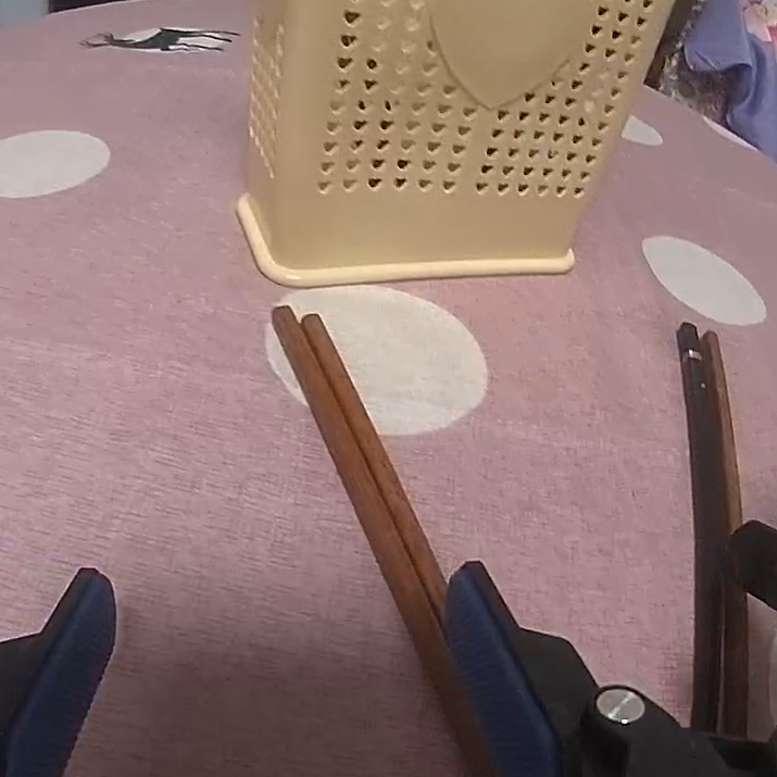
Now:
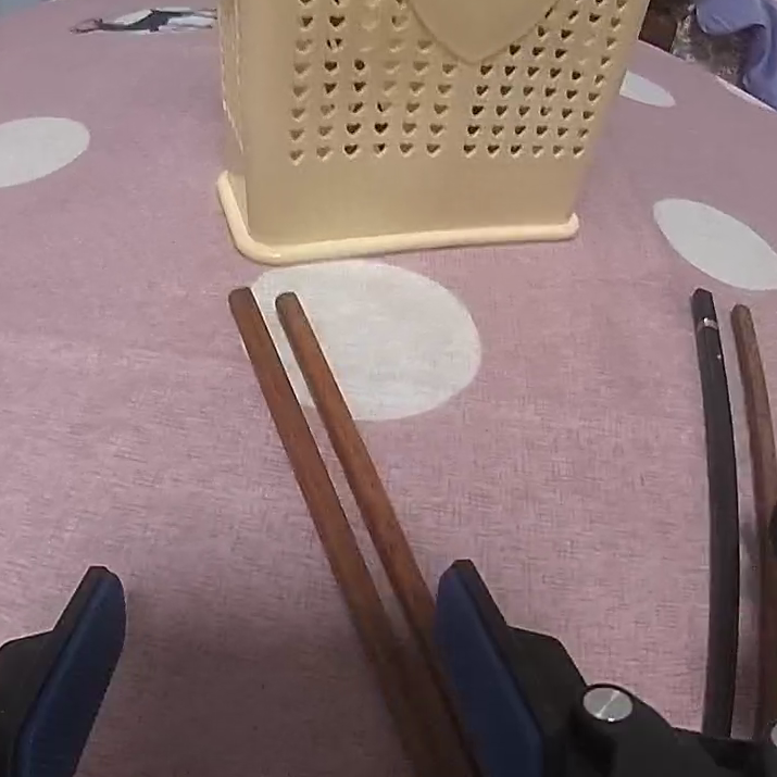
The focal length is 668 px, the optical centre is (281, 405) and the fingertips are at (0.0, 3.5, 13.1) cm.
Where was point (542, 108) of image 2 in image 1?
[550, 151]
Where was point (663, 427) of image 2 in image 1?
[652, 448]
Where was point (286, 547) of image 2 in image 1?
[318, 549]
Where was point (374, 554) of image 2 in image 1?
[404, 556]
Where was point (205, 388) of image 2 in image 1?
[236, 401]
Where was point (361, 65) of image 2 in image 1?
[390, 106]
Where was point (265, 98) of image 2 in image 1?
[300, 132]
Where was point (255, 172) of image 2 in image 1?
[283, 199]
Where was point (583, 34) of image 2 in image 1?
[591, 84]
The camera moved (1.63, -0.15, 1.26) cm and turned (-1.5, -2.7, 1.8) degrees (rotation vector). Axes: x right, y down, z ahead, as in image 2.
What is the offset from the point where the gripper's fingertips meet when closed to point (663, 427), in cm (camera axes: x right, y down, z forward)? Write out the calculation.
Match in image 1: (652, 448)
Lens distortion: noticeable, but triangulation still works here
Without the rotation = (652, 448) rotated by (1.5, 2.7, -1.8) degrees = (695, 419)
Parallax in x = 695 - 663 = 32 px
Pixels from centre = 695 - 281 = 414 px
Depth = (focal length * move right - pixels from centre * move ahead) / parallax = (668 * 1.63 - 414 * 1.26) / 32 = (1088.84 - 521.64) / 32 = 567.2 / 32 = 17.7 cm
Right of the camera: about 11.4 cm
Down from the camera: about 0.7 cm
Offset = (right, down, depth) - fingertips = (11.4, 0.7, 17.7) - (0.0, 3.5, 13.1) = (11.4, -2.8, 4.6) cm
Between the fingers? no
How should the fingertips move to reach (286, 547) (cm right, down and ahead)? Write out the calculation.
Match in image 1: (318, 549)
Lens distortion: small
Without the rotation = (318, 549) rotated by (1.5, 2.7, -1.8) degrees = (354, 530)
Parallax in x = 354 - 286 = 68 px
Pixels from centre = 354 - 281 = 73 px
Depth = (focal length * move right - pixels from centre * move ahead) / parallax = (668 * 1.63 - 73 * 1.26) / 68 = (1088.84 - 91.98) / 68 = 996.86 / 68 = 14.7 cm
Right of the camera = (x - centre x) * depth / focal length = (286 - 281) * 14.7 / 668 = 0.1 cm
Down from the camera = (y - centre y) * depth / focal length = (547 - 405) * 14.7 / 668 = 3.1 cm
Offset = (right, down, depth) - fingertips = (0.1, 3.1, 14.7) - (0.0, 3.5, 13.1) = (0.1, -0.4, 1.6) cm
Between the fingers? no
